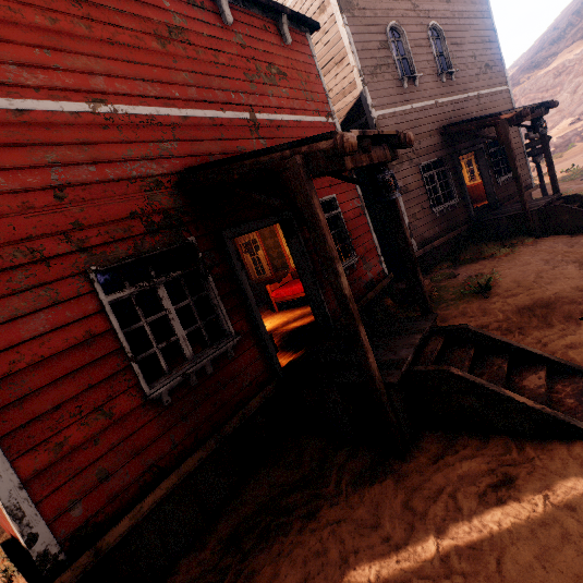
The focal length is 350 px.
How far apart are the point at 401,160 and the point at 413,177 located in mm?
638

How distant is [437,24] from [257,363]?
40.8 ft

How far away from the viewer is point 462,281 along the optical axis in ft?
27.6

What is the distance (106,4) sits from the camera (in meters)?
4.20

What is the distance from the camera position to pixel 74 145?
12.0ft

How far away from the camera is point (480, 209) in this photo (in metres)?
13.5

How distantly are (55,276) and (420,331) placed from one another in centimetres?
448

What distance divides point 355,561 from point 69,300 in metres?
3.60

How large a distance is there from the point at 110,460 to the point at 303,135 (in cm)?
638

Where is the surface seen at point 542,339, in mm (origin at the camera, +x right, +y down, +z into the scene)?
(3766, 717, 5234)

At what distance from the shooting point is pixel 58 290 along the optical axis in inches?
131

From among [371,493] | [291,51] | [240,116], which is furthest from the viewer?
[291,51]

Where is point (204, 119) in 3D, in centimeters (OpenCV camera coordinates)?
(-128, -253, 510)

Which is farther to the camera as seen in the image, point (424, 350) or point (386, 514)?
point (424, 350)

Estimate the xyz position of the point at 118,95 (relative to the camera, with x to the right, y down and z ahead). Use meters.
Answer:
(-2.07, -2.34, 4.14)

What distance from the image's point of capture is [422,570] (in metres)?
2.87

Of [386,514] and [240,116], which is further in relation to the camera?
[240,116]

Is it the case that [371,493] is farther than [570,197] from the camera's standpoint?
No

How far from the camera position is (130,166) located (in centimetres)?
410

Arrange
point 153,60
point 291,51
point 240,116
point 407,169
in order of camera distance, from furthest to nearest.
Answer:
point 407,169 > point 291,51 > point 240,116 > point 153,60

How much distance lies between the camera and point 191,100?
4979 mm

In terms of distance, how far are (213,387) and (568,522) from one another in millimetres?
3653

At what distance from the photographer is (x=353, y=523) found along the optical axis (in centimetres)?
354
